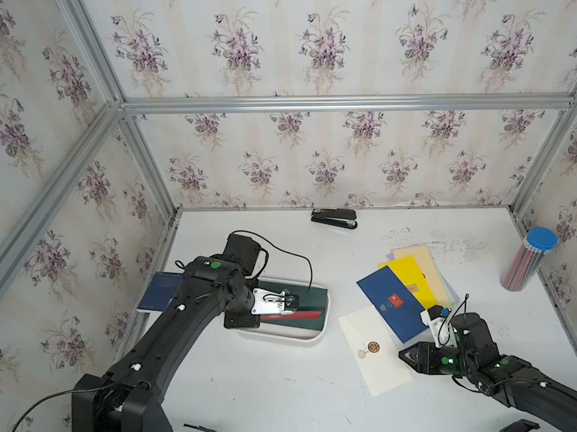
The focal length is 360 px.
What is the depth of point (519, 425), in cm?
68.2
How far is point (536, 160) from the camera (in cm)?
112.7
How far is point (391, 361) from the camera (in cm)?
90.1
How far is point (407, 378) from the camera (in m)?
0.877
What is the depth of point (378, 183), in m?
1.208
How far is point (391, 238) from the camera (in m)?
1.163
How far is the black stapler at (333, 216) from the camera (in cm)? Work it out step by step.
True size ~ 15.7 cm
Endpoints: (309, 213), (357, 220)
Size in pixels = sqrt((357 - 309)**2 + (220 - 213)**2) = 49 px
Depth = focal length * true size / size in pixels = 360 * 15.7 / 49 = 115.3 cm
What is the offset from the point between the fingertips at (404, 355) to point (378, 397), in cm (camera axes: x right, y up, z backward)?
-6.4, -9.2, 1.8
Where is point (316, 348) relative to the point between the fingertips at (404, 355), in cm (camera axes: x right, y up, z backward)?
-21.2, 0.0, -5.6
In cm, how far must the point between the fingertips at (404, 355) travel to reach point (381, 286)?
22.8
